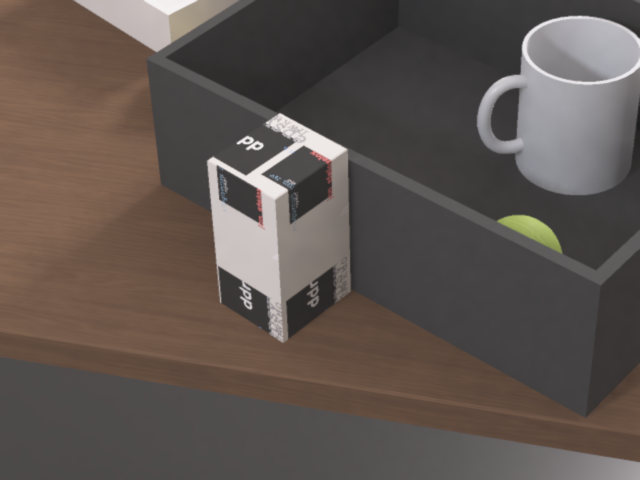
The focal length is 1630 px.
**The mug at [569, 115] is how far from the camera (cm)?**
122

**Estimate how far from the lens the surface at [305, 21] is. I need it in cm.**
134

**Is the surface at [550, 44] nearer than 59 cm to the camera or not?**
no

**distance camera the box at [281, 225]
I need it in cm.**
109

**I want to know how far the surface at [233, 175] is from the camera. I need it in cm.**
109

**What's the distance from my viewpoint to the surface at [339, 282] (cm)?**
117

